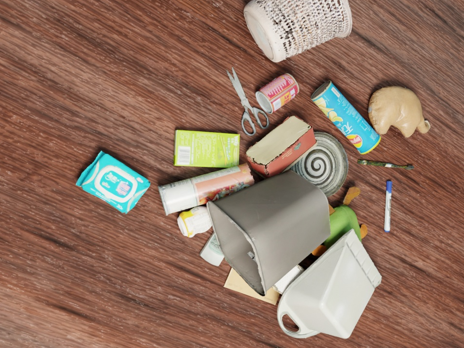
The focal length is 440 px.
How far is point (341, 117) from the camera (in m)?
1.147
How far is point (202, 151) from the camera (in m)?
1.057
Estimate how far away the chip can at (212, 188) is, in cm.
104.1
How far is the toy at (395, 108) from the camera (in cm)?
125.1
